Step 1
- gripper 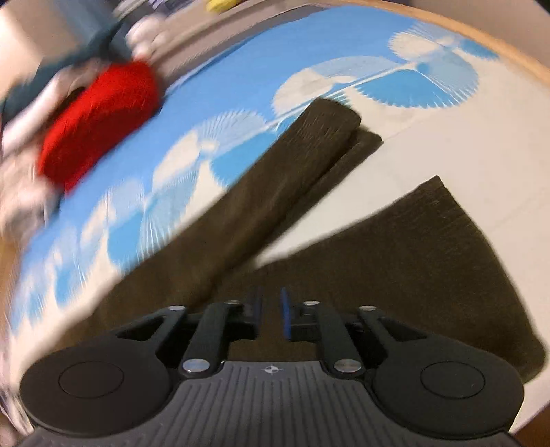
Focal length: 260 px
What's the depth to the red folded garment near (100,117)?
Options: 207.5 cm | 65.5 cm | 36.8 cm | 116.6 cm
65.5 cm
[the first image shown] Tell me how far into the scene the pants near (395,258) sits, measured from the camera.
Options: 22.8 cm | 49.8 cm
22.8 cm
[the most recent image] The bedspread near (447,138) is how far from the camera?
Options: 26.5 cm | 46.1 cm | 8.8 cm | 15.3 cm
26.5 cm
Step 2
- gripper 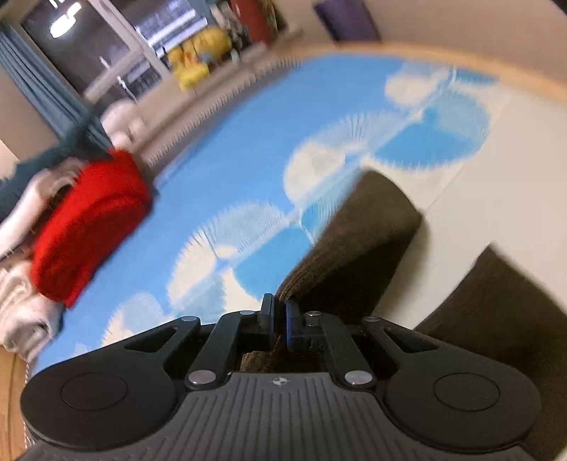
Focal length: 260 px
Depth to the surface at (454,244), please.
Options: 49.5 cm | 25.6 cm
25.6 cm
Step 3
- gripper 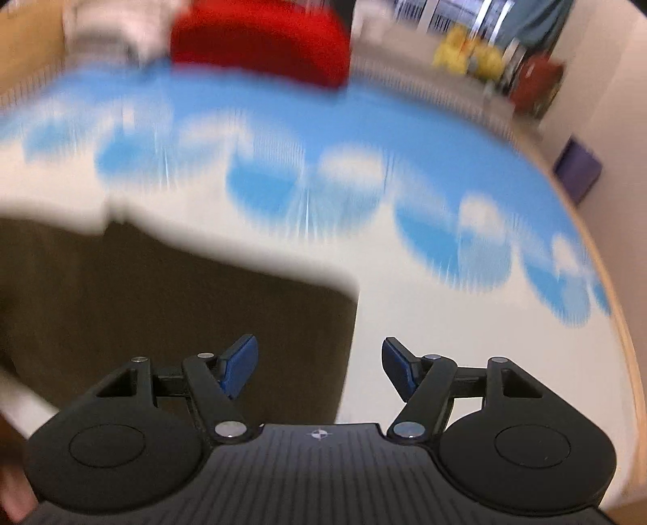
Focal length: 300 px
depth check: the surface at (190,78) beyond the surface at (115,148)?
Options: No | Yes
Yes
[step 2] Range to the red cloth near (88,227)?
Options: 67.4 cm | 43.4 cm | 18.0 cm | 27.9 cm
67.4 cm
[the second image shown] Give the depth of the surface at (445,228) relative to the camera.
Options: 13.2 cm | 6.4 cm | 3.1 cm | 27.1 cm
27.1 cm
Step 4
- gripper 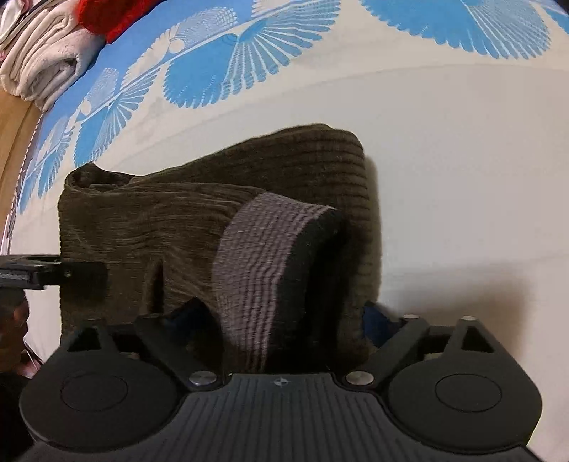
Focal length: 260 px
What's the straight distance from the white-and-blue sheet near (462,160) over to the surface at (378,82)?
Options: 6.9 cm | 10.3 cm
10.3 cm
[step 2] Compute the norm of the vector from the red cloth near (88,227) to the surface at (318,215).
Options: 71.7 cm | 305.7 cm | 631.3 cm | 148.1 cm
71.7 cm
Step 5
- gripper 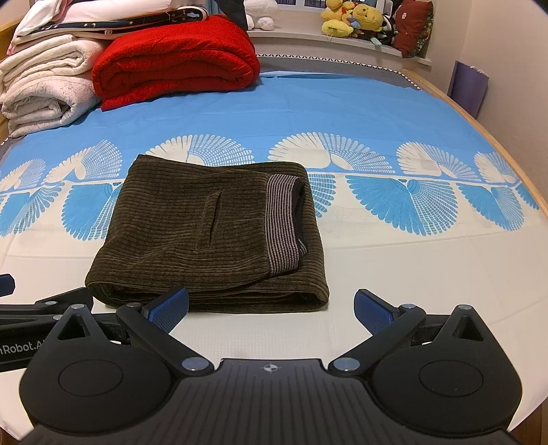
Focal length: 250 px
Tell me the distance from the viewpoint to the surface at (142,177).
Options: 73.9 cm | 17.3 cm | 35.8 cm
35.8 cm
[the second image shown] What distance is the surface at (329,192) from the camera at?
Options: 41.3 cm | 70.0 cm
41.3 cm
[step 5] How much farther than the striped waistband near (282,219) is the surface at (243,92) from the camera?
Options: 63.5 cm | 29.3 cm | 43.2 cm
43.2 cm
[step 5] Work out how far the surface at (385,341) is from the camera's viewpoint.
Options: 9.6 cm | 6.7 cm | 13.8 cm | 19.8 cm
6.7 cm
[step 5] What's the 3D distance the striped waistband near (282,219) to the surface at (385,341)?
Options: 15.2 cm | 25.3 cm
25.3 cm
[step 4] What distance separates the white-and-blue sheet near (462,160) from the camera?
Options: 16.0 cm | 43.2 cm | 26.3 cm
16.0 cm
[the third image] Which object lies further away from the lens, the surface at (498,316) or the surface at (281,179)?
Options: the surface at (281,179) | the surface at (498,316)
the surface at (281,179)
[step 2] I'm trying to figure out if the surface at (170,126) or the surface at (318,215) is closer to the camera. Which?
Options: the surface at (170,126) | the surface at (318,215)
the surface at (318,215)
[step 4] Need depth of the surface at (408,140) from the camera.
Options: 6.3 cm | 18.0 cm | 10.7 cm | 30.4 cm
18.0 cm
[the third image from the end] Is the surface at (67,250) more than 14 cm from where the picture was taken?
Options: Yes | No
Yes
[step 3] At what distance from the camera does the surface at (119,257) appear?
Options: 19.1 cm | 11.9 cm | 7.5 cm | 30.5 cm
30.5 cm
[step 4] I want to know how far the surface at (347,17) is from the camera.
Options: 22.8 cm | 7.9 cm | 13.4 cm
22.8 cm
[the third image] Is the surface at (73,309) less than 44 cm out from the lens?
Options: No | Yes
Yes
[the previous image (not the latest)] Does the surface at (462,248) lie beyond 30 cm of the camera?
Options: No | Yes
No
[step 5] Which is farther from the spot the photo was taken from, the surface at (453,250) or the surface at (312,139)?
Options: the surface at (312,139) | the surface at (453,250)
the surface at (312,139)
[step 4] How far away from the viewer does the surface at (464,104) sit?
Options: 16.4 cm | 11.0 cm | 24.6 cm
16.4 cm
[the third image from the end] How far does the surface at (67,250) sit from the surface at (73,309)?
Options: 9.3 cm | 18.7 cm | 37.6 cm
9.3 cm
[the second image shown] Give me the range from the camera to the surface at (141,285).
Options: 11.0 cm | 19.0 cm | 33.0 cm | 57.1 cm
57.1 cm
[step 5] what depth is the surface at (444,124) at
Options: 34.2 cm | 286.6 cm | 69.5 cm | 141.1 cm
69.5 cm
